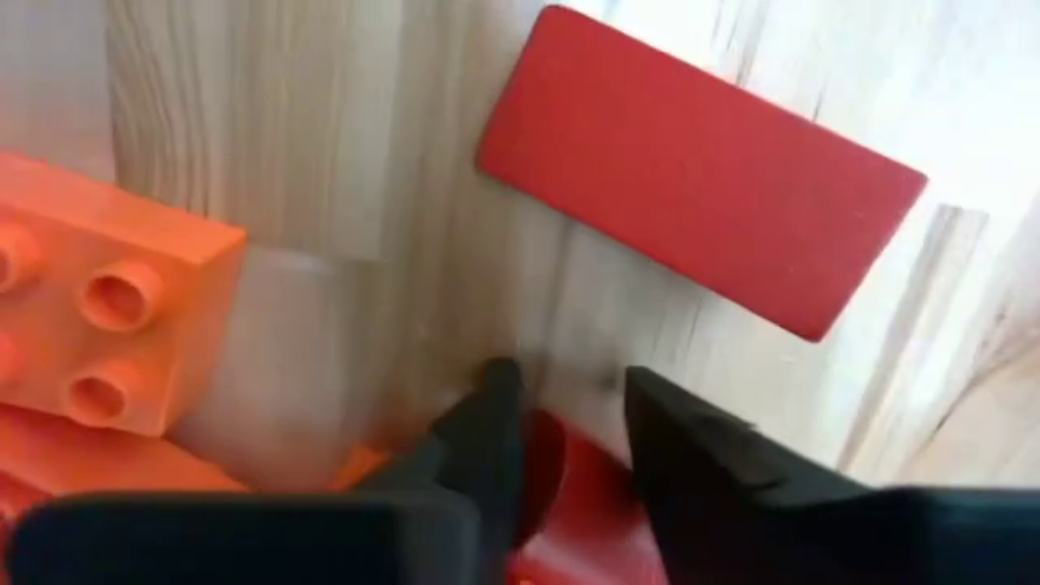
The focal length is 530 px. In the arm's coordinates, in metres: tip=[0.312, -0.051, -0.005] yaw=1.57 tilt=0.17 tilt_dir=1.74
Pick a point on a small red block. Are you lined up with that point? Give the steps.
Small red block: pixel (559, 486)
Where the gripper would land: (577, 382)
Error right in the image: about -0.009 m
Error up in the image: about -0.004 m
Image right, in the arm's axes = (cos(yaw), sin(yaw)) = (cos(1.57), sin(1.57)) = (0.001, 1.000)
Image up, in the arm's axes = (-sin(yaw), cos(yaw)) = (-1.000, 0.001)
Move = error right * image right + error up * image up = -0.009 * (0.001, 1.000) + (-0.004) * (-1.000, 0.001) = (0.004, -0.009) m
New position = tip + move = (0.312, -0.051) + (0.004, -0.009) = (0.316, -0.060) m
Distance to move = sqrt(0.004^2 + (-0.009)^2) = 0.010 m
Lined up (within 0.02 m)? 0.010 < 0.02, so yes
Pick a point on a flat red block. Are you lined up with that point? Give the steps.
Flat red block: pixel (701, 168)
Where the gripper would land: (577, 382)
Error right in the image: about 0.013 m
Error up in the image: about 0.046 m
Image right, in the arm's axes = (cos(yaw), sin(yaw)) = (cos(1.57), sin(1.57)) = (0.001, 1.000)
Image up, in the arm's axes = (-sin(yaw), cos(yaw)) = (-1.000, 0.001)
Move = error right * image right + error up * image up = 0.013 * (0.001, 1.000) + 0.046 * (-1.000, 0.001) = (-0.046, 0.013) m
New position = tip + move = (0.312, -0.051) + (-0.046, 0.013) = (0.266, -0.038) m
Distance to move = sqrt((-0.046)^2 + 0.013^2) = 0.048 m
Lined up (within 0.02 m)? 0.048 >= 0.02, so no
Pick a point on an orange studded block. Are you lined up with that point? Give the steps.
Orange studded block: pixel (98, 301)
Where the gripper would land: (577, 382)
Error right in the image: about -0.073 m
Error up in the image: about 0.029 m
Image right, in the arm's axes = (cos(yaw), sin(yaw)) = (cos(1.57), sin(1.57)) = (0.001, 1.000)
Image up, in the arm's axes = (-sin(yaw), cos(yaw)) = (-1.000, 0.001)
Move = error right * image right + error up * image up = -0.073 * (0.001, 1.000) + 0.029 * (-1.000, 0.001) = (-0.029, -0.073) m
New position = tip + move = (0.312, -0.051) + (-0.029, -0.073) = (0.283, -0.124) m
Distance to move = sqrt((-0.029)^2 + (-0.073)^2) = 0.079 m
Lined up (within 0.02 m)? 0.079 >= 0.02, so no
